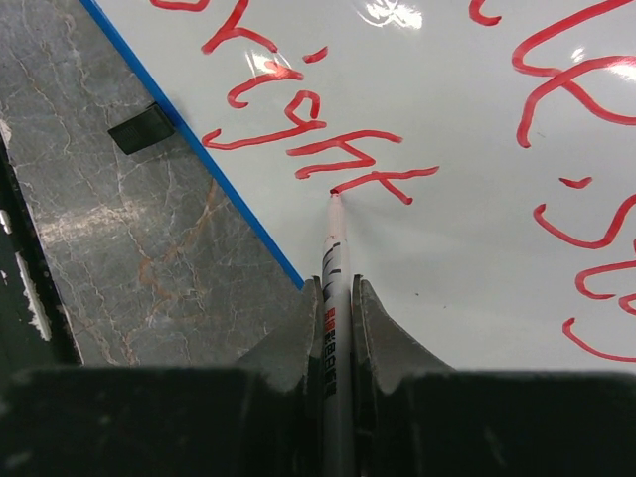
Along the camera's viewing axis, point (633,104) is 130 millimetres out.
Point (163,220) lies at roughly 224 millimetres from the camera.
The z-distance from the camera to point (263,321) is 255 millimetres.
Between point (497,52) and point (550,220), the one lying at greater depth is point (550,220).
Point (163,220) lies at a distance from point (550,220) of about 180 millimetres.
